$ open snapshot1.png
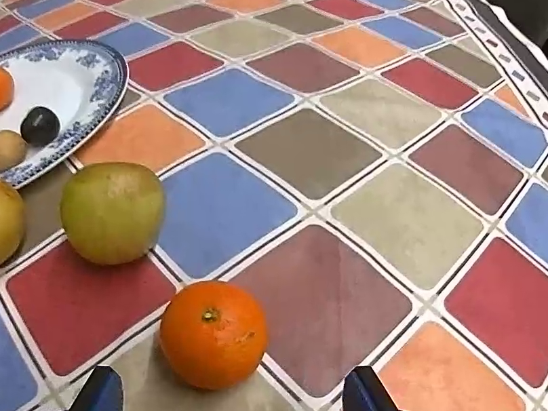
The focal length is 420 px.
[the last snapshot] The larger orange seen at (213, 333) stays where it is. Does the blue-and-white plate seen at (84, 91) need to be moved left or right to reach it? Right
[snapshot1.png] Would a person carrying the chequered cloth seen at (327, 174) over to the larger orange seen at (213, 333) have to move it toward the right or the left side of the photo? Left
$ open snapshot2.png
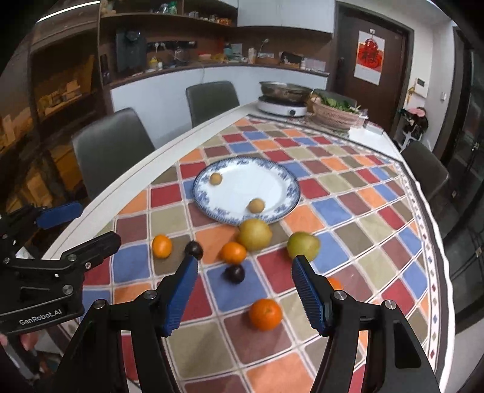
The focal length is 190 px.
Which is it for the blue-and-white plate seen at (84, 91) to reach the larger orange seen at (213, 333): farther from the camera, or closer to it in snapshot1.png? Closer
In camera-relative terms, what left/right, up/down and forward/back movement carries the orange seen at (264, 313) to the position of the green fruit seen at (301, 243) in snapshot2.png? 0.055 meters to the right, 0.069 meters up and 0.059 meters forward
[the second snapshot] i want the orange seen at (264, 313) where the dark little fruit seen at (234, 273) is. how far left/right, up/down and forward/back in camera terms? 0.036 meters to the left, 0.032 meters up and 0.048 meters forward
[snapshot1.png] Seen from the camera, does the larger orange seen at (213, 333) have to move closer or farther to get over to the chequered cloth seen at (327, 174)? Farther
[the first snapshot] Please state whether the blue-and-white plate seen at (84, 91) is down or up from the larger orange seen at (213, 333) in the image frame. Up
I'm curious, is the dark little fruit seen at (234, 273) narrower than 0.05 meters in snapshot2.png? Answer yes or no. Yes
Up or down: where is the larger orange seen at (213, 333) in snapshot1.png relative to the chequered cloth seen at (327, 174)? Down
